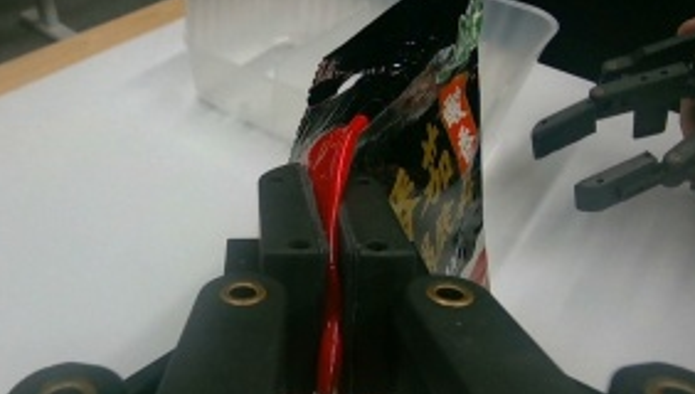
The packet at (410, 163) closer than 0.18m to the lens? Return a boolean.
True
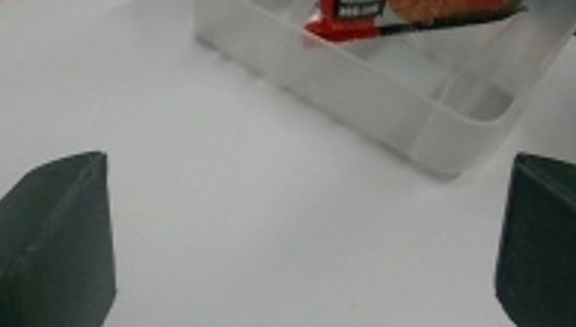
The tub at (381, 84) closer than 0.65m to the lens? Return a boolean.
True
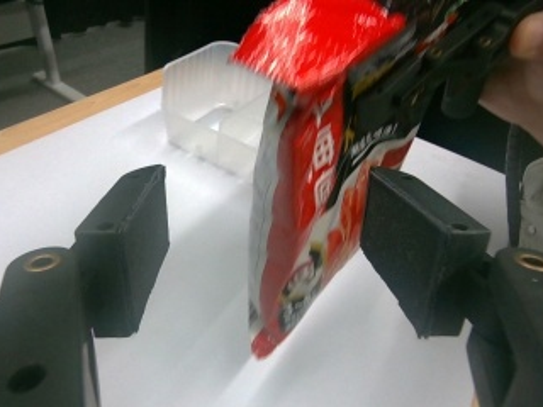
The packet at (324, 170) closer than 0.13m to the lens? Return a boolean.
False
